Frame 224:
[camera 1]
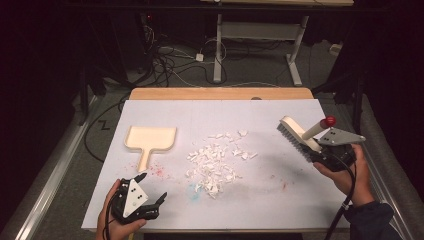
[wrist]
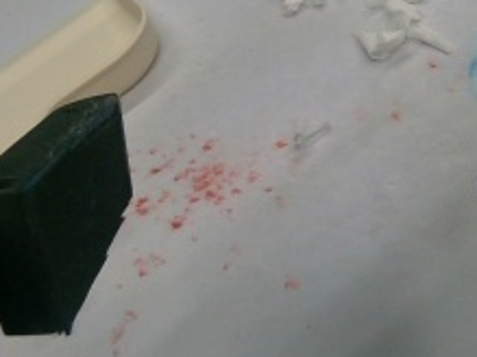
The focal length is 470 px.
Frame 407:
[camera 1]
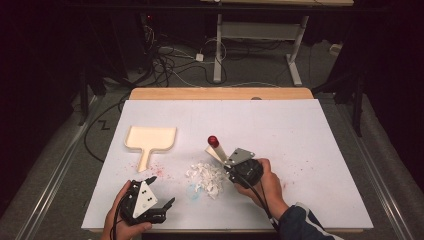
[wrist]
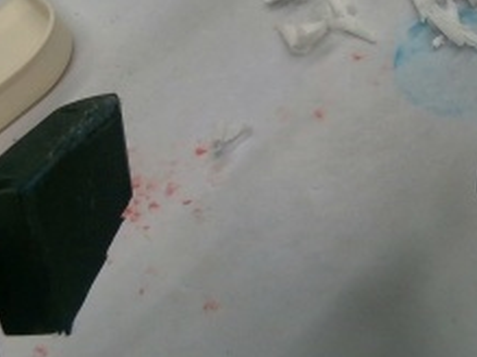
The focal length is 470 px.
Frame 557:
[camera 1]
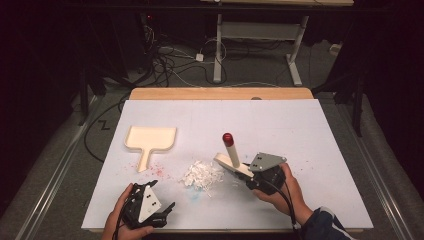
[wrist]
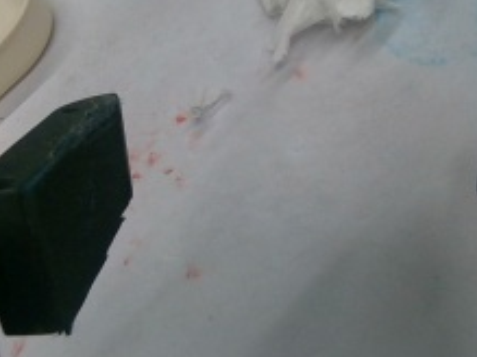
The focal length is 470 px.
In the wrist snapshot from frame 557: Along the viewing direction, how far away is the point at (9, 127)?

21 centimeters.

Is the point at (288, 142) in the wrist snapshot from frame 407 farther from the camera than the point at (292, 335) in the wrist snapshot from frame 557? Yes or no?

Yes.

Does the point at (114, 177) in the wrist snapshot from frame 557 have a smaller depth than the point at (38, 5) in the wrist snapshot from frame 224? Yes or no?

Yes.

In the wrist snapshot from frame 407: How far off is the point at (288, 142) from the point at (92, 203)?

9 centimeters.

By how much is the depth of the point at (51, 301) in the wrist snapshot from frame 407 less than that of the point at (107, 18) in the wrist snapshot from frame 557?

14 centimeters.

